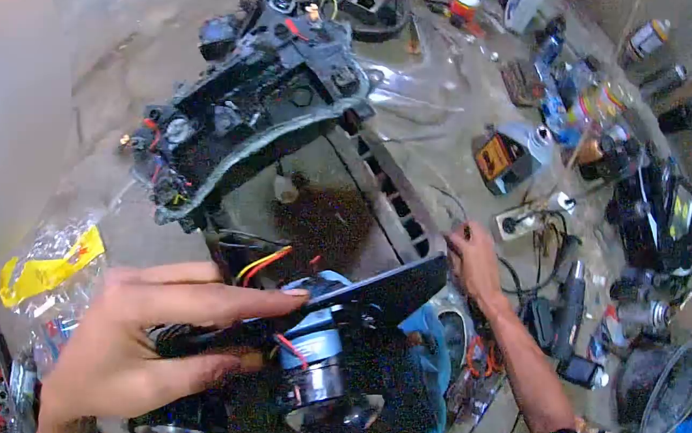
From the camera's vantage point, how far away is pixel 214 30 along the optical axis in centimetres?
73.0

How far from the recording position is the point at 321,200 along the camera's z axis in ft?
1.260

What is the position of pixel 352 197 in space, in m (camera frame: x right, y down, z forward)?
(0.007, -0.023, 0.388)

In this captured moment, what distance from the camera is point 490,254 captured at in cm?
57.2

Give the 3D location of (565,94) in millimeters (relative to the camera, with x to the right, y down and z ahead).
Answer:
(581, -319, 676)

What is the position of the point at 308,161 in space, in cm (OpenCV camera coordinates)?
(-4.5, -6.7, 39.8)

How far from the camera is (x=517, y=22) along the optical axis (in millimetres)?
761

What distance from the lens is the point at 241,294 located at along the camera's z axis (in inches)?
6.05

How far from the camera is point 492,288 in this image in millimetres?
531

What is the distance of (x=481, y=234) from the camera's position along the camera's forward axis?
23.11 inches

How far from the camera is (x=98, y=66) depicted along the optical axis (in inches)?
29.90

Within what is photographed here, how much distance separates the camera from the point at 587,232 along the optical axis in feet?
2.246
